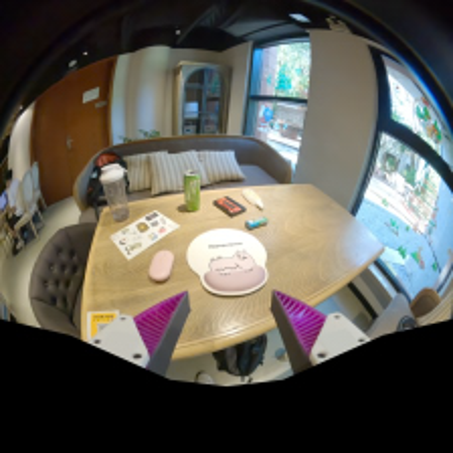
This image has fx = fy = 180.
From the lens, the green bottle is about 623 mm away.
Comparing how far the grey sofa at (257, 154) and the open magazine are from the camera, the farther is the grey sofa.
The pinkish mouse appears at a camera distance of 431 mm.
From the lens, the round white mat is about 520 mm away.
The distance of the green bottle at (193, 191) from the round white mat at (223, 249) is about 248 mm.
